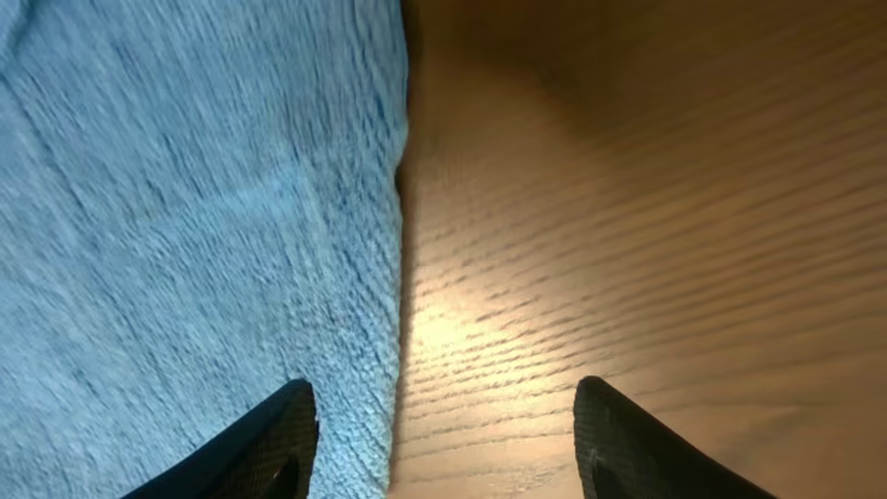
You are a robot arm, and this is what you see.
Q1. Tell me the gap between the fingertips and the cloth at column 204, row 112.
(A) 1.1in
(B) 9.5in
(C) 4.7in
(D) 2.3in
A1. (C) 4.7in

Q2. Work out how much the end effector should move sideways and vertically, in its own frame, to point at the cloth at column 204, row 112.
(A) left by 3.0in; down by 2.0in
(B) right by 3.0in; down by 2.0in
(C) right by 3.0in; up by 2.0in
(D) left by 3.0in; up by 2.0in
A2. (D) left by 3.0in; up by 2.0in

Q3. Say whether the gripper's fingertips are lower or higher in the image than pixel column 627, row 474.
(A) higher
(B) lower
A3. (A) higher

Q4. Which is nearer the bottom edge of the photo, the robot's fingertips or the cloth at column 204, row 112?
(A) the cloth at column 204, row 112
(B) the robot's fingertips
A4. (B) the robot's fingertips

